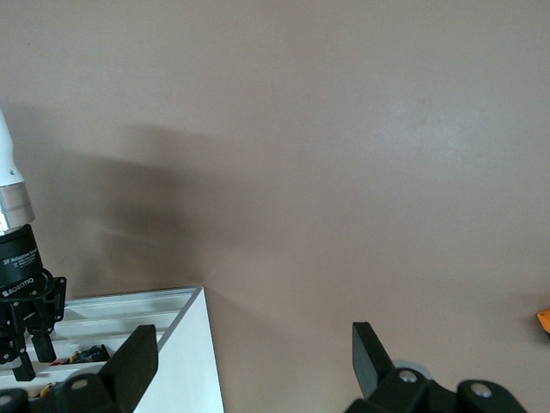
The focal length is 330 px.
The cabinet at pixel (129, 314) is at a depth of 58.9 centimeters.
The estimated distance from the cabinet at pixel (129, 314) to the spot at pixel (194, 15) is 51.6 centimeters.
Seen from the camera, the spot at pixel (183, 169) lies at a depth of 57.3 centimeters.
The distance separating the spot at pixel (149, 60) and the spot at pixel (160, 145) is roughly 13.8 centimeters.
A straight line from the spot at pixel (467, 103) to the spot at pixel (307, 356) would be 51.3 centimeters long.
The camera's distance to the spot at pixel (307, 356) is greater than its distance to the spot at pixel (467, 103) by 10.7 centimeters.
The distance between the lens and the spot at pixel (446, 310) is 58.0 centimeters.
